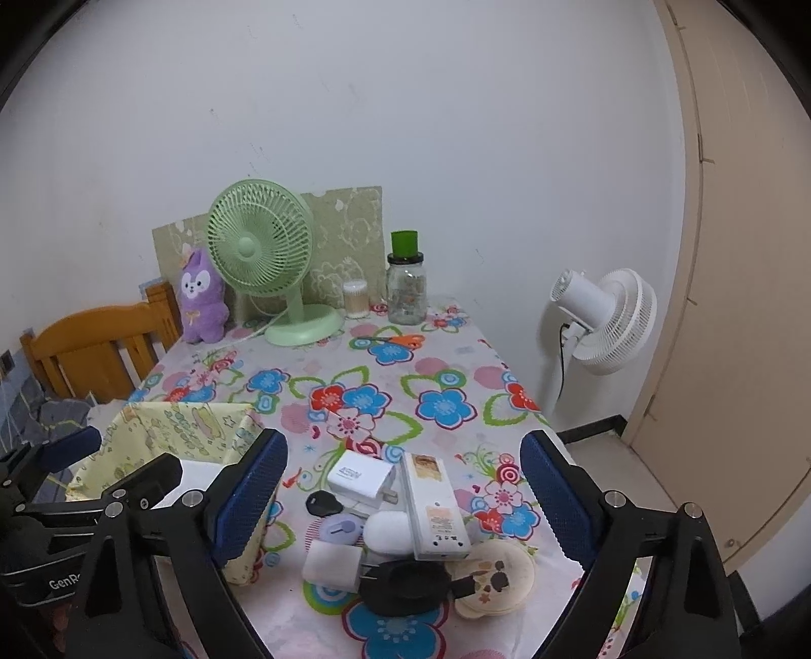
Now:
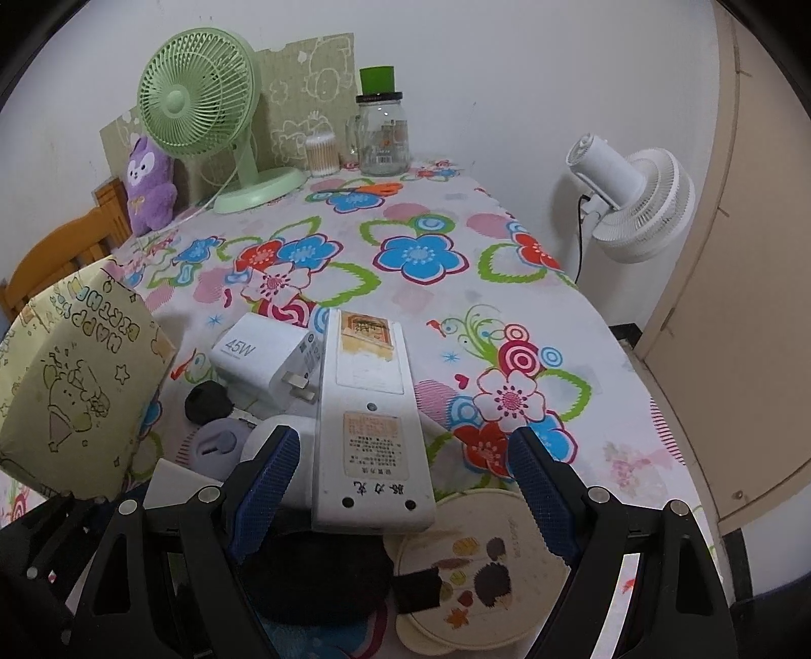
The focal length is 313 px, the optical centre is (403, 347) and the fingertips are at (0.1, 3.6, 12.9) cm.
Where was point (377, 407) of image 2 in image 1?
[439, 504]
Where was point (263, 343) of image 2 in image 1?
[365, 471]
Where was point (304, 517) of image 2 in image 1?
[408, 555]
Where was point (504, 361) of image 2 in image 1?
[499, 476]
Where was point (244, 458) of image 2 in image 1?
[366, 534]
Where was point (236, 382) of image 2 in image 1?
[344, 492]
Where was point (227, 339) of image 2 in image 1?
[339, 467]
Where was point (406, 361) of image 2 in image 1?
[448, 480]
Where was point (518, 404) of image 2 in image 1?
[507, 498]
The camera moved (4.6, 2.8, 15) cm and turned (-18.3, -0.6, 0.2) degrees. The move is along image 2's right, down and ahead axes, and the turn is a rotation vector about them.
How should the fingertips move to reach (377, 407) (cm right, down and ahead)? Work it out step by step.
In image 1: (439, 504)
Lens distortion: too large to triangulate
Estimated depth ≈ 13.1 cm
Right of the camera = (x − centre x) × depth / focal length = (377 − 403) × 13.1 / 313 = -1.1 cm
Down from the camera = (y − centre y) × depth / focal length = (407 − 347) × 13.1 / 313 = 2.5 cm
From the fingertips = (right, down, depth) − fingertips = (-1.1, 2.5, 13.1) − (0.1, 3.6, 12.9) = (-1.2, -1.1, 0.2) cm
Would the fingertips close on that exact spot? maybe
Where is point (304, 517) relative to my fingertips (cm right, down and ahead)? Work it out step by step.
In image 1: (408, 555)
Lens distortion: too large to triangulate
Estimated depth ≈ 11.3 cm
Right of the camera ≈ -4.2 cm
Down from the camera ≈ 7.2 cm
From the fingertips = (right, down, depth) − fingertips = (-4.2, 7.2, 11.3) − (0.1, 3.6, 12.9) = (-4.3, 3.6, -1.6) cm
Would the fingertips close on that exact spot? no
